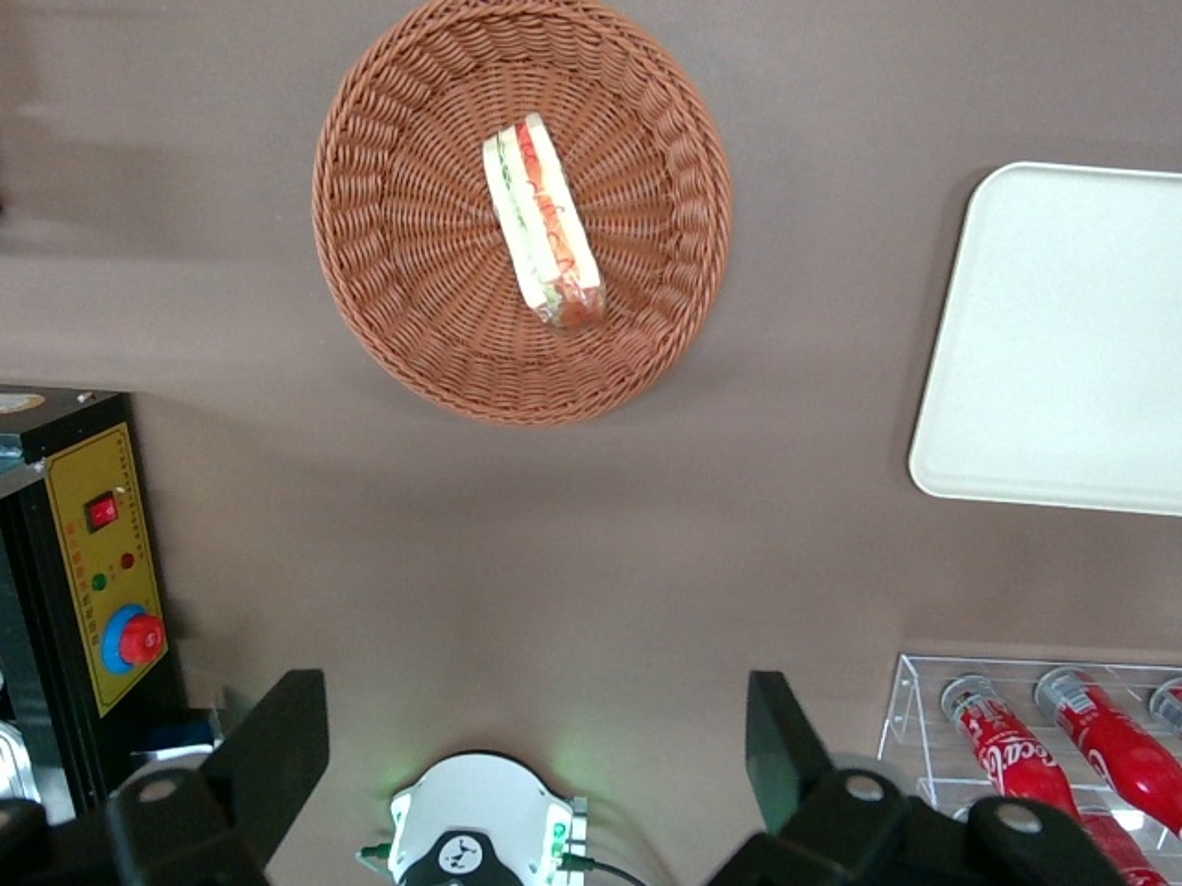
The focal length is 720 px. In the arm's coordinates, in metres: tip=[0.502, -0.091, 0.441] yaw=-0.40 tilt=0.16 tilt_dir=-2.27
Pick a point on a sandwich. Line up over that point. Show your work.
Sandwich: pixel (542, 220)
Where the gripper would land: (602, 351)
Offset right in the image ≈ -0.036 m
Offset up in the image ≈ 0.099 m
Image right, in the arm's axes = (cos(yaw), sin(yaw)) = (cos(-0.40), sin(-0.40)) = (0.921, -0.389)
Image up, in the arm's axes = (-sin(yaw), cos(yaw)) = (0.389, 0.921)
Move = offset right * image right + offset up * image up = -0.036 * (0.921, -0.389) + 0.099 * (0.389, 0.921) = (0.005, 0.105) m
New position = tip + move = (0.502, -0.091) + (0.005, 0.105) = (0.507, 0.014) m
Length of the move = sqrt(0.005^2 + 0.105^2) = 0.105 m
Lined up before moving (within 0.02 m)? 0.105 >= 0.02, so no
